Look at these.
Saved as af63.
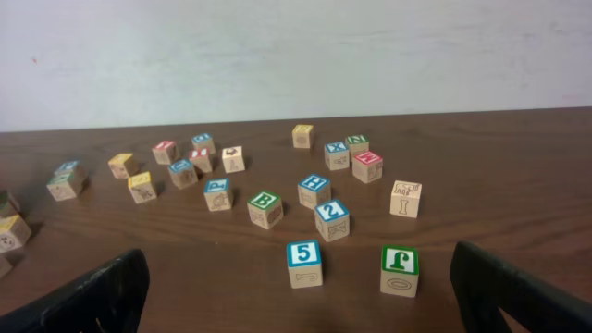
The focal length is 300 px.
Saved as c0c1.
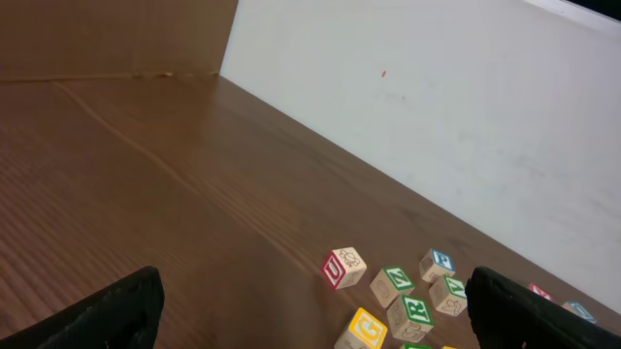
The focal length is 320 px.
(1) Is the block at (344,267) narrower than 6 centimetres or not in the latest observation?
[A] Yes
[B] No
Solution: [A] Yes
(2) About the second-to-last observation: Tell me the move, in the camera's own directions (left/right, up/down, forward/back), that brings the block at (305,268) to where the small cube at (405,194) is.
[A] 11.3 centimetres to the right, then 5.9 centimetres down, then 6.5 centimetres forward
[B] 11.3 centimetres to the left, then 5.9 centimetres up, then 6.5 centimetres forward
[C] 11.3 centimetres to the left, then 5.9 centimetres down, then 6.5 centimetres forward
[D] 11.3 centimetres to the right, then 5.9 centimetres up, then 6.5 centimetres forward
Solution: [D] 11.3 centimetres to the right, then 5.9 centimetres up, then 6.5 centimetres forward
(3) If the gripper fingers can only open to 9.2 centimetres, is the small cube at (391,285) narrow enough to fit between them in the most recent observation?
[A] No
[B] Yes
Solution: [B] Yes
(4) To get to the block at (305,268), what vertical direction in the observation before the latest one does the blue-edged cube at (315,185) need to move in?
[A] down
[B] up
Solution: [A] down
